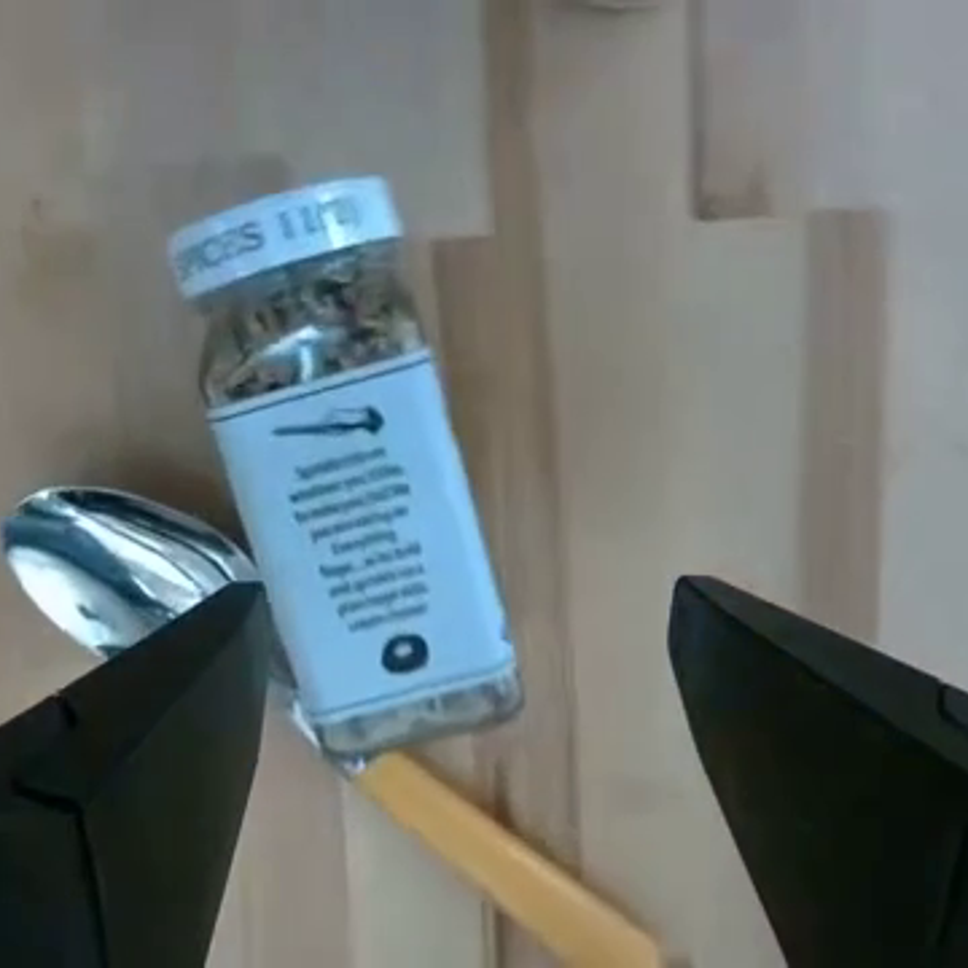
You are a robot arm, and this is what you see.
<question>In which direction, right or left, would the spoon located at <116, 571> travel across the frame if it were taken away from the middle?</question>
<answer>Left.</answer>
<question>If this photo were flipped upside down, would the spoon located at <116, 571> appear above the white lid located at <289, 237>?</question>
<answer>Yes.</answer>
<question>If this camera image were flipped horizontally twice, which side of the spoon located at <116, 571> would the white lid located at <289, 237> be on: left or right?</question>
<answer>Right.</answer>
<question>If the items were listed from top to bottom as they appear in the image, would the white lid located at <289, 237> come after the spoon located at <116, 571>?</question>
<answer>No.</answer>
